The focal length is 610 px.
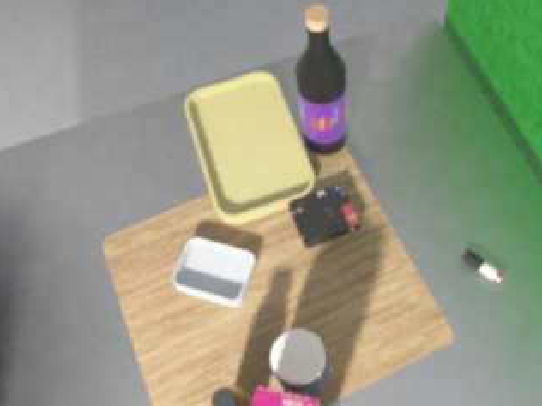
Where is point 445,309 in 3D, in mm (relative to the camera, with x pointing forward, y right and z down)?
(895, 261, 160)

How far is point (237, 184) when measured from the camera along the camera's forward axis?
1.028 m

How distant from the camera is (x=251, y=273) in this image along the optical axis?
0.937 metres

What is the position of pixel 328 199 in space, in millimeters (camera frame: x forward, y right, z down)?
(969, 92, -6)

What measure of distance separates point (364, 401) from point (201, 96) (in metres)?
0.598

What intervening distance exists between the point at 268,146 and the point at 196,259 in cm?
23.2

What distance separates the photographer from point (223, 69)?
2144 mm

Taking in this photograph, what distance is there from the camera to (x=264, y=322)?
920 mm

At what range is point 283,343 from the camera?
788 millimetres

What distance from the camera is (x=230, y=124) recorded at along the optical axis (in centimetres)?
108.4

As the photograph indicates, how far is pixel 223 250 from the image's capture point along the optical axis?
3.197 feet

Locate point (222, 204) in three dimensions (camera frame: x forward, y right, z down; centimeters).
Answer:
(101.4, -8.0, 0.3)

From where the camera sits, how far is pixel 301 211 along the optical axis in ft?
3.167

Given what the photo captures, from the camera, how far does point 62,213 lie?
1047 mm
